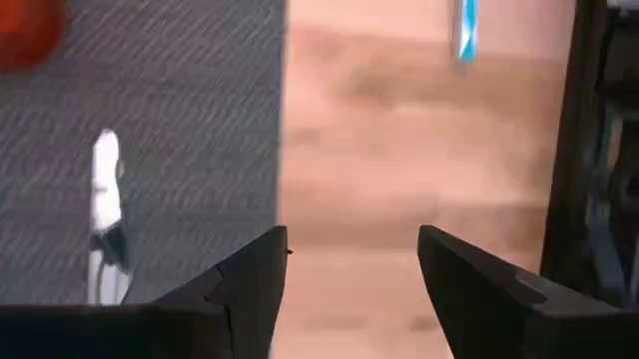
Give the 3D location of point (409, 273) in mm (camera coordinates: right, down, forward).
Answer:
(60, 61, 215)

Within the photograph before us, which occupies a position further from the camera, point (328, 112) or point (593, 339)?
point (328, 112)

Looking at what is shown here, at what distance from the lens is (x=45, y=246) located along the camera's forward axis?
6.96 inches

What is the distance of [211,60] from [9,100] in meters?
0.105

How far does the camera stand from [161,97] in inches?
7.10

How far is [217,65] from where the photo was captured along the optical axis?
0.184 m

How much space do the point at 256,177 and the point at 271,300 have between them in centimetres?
11.7

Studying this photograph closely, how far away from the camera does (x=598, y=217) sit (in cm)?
20.5

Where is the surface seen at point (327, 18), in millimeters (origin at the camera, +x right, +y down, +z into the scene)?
(5, -98, 193)

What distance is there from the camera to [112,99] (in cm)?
17.6

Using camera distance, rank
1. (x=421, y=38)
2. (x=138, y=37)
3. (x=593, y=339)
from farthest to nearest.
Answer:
(x=421, y=38), (x=138, y=37), (x=593, y=339)

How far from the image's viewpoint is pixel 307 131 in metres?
0.196

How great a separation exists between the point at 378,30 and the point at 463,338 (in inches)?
6.96

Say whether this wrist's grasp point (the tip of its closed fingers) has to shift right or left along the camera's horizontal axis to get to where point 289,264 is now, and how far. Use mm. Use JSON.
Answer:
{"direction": "left", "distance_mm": 30}

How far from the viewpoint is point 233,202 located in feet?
0.629

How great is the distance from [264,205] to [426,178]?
106 mm

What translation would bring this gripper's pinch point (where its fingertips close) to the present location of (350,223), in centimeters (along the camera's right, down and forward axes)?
(0.9, 0.8, 9.6)

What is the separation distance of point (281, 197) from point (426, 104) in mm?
110

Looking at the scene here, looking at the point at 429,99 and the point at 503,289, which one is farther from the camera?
the point at 429,99

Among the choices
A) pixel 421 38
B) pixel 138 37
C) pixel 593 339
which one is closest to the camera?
pixel 593 339

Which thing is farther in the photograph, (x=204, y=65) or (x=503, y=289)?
(x=204, y=65)

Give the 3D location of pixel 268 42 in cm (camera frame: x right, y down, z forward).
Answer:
(-3.0, -8.1, 18.7)

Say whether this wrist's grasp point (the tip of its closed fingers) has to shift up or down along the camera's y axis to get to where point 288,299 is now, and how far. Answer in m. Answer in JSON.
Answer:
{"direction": "down", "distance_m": 0.056}

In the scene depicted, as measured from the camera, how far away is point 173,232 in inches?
7.39

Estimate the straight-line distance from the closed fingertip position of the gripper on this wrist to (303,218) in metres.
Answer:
0.093

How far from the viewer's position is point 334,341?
0.693 feet
